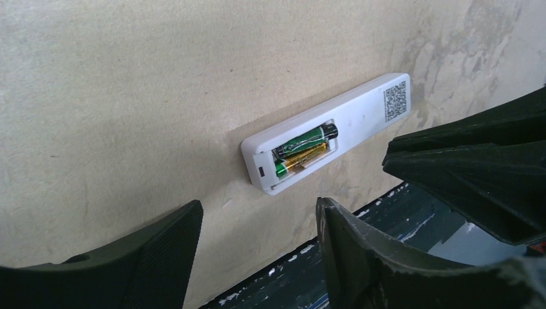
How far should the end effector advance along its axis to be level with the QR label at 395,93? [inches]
3.8 in.
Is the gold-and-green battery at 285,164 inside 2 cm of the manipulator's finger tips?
No.
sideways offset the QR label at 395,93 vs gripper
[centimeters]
9.9 cm right.
